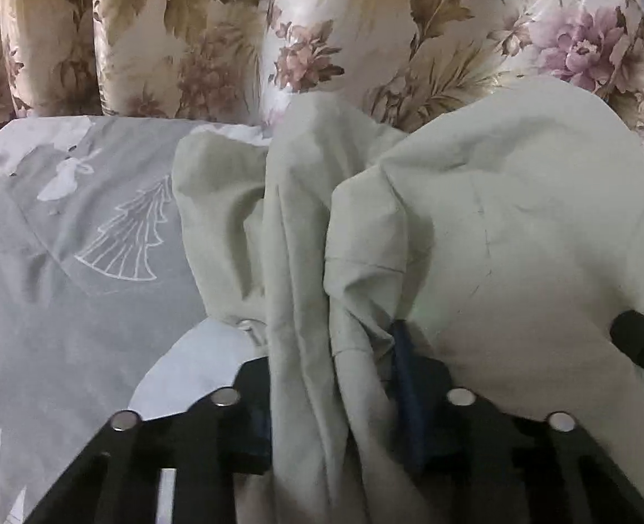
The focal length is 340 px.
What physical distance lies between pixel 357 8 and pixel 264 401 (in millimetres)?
245

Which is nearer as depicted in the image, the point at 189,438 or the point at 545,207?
the point at 189,438

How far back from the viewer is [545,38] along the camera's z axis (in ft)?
0.767

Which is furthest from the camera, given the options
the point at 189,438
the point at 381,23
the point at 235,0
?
the point at 235,0

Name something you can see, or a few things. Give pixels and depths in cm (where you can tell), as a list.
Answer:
- pale green garment (508, 227): 13.1 cm
- grey patterned bedsheet (7, 284)

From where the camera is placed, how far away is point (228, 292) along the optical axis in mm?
140

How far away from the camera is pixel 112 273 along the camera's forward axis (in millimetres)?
152

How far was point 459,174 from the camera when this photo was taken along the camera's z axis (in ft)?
0.458

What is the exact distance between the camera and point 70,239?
6.27 inches

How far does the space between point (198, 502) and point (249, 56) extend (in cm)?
37.7

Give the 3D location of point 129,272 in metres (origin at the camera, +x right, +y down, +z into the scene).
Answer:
(-0.098, 0.006, 0.155)

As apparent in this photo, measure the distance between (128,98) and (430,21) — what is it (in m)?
0.291

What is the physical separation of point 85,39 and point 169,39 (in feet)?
0.393

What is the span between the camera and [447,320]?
4.91 inches

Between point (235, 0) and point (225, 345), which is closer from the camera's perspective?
point (225, 345)

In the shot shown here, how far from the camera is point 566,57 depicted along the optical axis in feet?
0.739

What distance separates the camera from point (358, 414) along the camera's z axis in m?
0.089

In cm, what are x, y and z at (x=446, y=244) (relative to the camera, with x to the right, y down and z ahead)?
(5.0, -0.7, 13.3)
